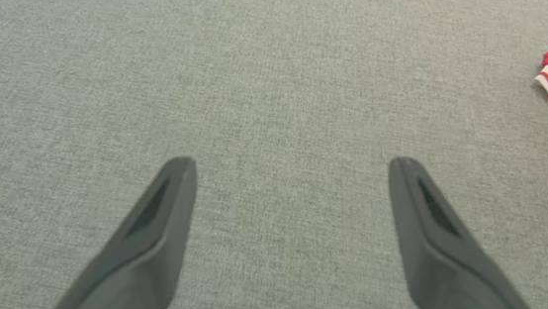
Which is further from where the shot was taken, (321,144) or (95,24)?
(95,24)

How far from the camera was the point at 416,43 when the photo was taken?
12.04 inches

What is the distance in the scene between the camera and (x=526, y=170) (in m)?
0.24

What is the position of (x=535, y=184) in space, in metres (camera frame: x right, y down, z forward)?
(0.128, 0.015, 0.233)

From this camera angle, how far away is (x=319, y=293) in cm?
19.2

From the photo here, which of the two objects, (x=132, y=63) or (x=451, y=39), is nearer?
(x=132, y=63)

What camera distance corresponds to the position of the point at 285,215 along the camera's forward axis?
21.0 centimetres

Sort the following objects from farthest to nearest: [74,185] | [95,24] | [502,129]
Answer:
1. [95,24]
2. [502,129]
3. [74,185]

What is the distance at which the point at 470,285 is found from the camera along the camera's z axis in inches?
2.89

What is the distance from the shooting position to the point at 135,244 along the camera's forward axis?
79 millimetres

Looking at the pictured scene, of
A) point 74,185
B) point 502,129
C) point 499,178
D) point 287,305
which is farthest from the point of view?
point 502,129

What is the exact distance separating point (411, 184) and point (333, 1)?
0.27 meters

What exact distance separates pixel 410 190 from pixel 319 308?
0.11 meters

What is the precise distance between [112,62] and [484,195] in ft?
0.67

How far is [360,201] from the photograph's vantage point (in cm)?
21.8

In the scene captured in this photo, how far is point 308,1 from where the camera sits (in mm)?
331

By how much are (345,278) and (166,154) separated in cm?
9.7

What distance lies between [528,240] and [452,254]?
161mm

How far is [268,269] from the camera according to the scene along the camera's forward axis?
0.640 feet

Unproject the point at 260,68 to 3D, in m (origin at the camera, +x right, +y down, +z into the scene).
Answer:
(-0.007, -0.048, 0.270)

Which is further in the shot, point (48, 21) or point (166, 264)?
point (48, 21)

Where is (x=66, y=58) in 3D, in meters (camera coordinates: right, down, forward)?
(-0.114, -0.053, 0.262)
